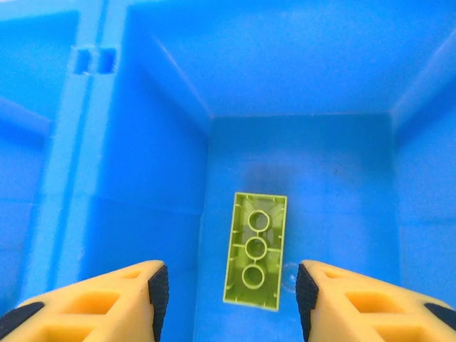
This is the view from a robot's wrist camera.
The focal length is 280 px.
Prompt: find the forward offset of the lime green brick at (255, 253) from the fingertips along the approach axis
A) 0.06 meters B) 0.03 meters C) 0.02 meters
Response: A)

Prompt: Lateral offset, tool tip to the container at (146, 110)?
A) right 0.04 meters B) left 0.04 meters
Response: B)

Prompt: From the camera, how far is the container at (146, 110)?
A) 0.12 meters B) 0.07 meters
Response: A)

Prompt: The lime green brick at (255, 253), left of the hand or right of it?
A) left B) right
Response: B)

Prompt: Along the gripper frame's vertical axis, how far is the container at (146, 110) from where the gripper points?
A) down 0.04 meters B) up 0.04 meters
Response: B)

